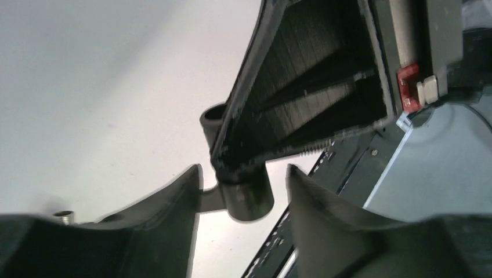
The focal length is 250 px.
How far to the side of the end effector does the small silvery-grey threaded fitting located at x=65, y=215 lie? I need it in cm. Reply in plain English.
The lateral shift required before the jaws line up with the small silvery-grey threaded fitting located at x=65, y=215 is 18.5 centimetres to the left.
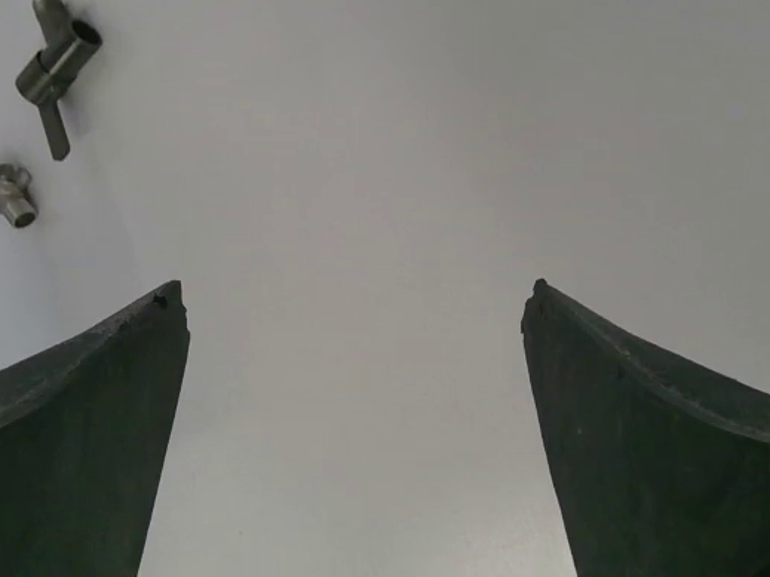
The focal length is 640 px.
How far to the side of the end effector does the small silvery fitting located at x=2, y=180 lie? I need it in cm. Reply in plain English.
The lateral shift required before the jaws line up with the small silvery fitting located at x=2, y=180 is 26.5 centimetres to the left.
